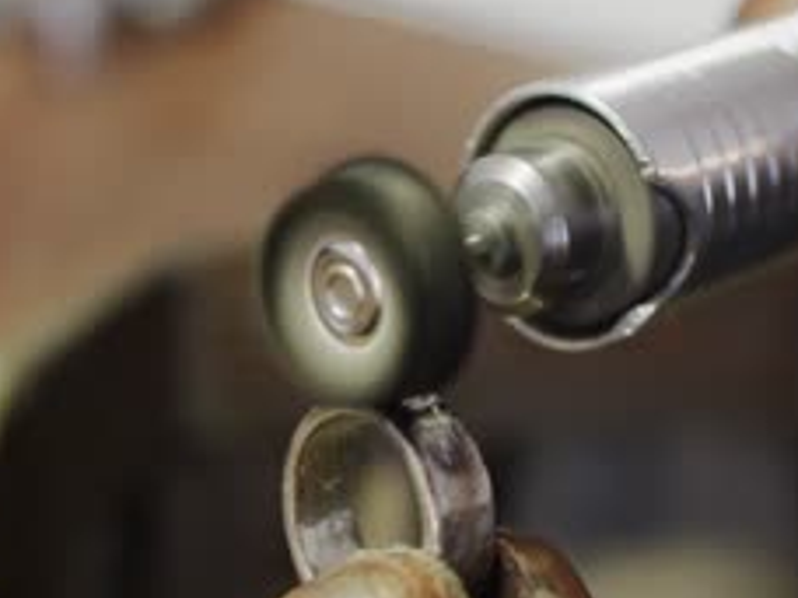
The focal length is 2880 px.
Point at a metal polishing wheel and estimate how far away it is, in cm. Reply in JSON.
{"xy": [369, 285], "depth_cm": 26.9}
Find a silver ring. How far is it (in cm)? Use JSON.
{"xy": [386, 491], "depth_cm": 28.6}
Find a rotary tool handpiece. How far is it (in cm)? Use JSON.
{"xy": [705, 155], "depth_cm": 28.9}
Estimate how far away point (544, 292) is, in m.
0.288
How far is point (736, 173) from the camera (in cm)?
29.4
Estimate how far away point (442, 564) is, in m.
0.274
